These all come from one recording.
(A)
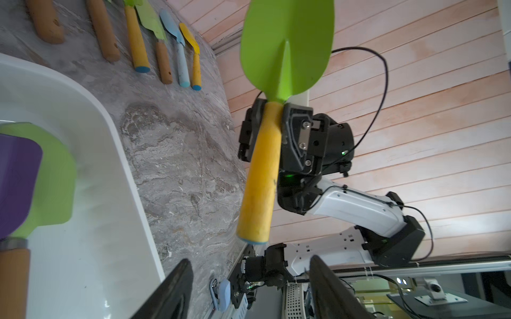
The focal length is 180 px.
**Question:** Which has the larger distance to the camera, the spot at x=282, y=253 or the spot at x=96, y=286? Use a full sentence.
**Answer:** As for the spot at x=282, y=253 and the spot at x=96, y=286, the farther away is the spot at x=282, y=253.

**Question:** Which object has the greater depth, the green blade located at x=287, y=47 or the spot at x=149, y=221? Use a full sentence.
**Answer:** As for the green blade located at x=287, y=47 and the spot at x=149, y=221, the farther away is the spot at x=149, y=221.

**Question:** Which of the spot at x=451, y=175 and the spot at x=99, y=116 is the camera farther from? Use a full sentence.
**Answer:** Between the spot at x=451, y=175 and the spot at x=99, y=116, the greater distance from the camera belongs to the spot at x=451, y=175.

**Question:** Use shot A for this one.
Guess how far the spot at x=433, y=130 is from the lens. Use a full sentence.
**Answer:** The range from the camera to the spot at x=433, y=130 is 61.2cm.

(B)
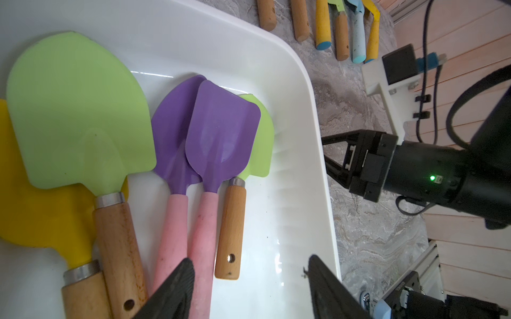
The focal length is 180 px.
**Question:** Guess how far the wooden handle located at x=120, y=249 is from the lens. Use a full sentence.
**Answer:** The wooden handle located at x=120, y=249 sits 12.3cm from the camera.

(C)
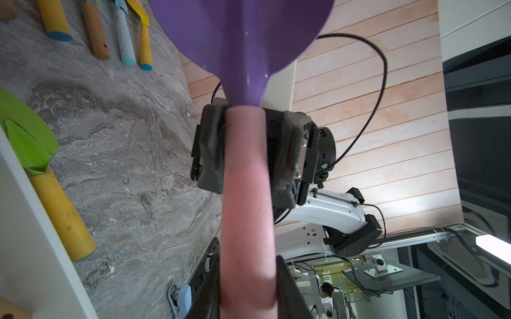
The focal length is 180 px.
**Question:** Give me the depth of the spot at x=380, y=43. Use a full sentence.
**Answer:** In camera coordinates, the spot at x=380, y=43 has a depth of 62.3cm.

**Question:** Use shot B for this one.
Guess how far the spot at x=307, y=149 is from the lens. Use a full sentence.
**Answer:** As far as I can tell, the spot at x=307, y=149 is 19.4cm from the camera.

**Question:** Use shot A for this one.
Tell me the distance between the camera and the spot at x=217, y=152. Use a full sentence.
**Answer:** The distance between the lens and the spot at x=217, y=152 is 54.5cm.

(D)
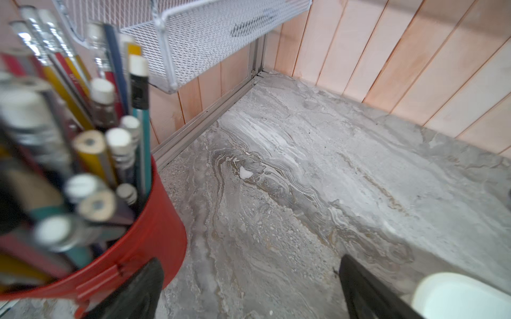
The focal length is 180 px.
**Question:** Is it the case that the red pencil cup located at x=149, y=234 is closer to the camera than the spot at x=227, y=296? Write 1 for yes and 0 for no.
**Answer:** 1

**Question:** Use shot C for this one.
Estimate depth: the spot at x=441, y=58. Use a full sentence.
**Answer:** The camera depth at the spot at x=441, y=58 is 60.2cm.

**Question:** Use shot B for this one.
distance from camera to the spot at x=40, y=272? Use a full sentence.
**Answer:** The z-distance from the camera to the spot at x=40, y=272 is 11.7cm.

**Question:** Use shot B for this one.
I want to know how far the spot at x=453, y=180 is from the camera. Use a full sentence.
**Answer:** The camera is separated from the spot at x=453, y=180 by 16.3cm.

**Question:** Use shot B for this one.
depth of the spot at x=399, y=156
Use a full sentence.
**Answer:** As far as I can tell, the spot at x=399, y=156 is 18.1cm from the camera.

